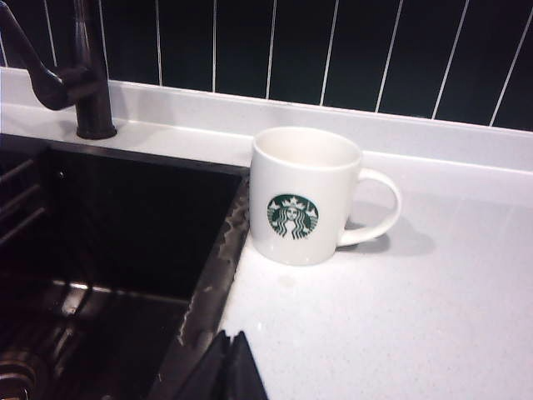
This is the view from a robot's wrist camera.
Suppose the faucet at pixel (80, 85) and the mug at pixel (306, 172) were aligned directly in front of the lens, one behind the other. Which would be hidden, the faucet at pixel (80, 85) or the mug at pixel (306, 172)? The faucet
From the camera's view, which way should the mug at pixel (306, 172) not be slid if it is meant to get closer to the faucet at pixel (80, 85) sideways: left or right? Right
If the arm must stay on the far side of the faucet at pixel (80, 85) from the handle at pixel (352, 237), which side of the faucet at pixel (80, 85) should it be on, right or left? Left
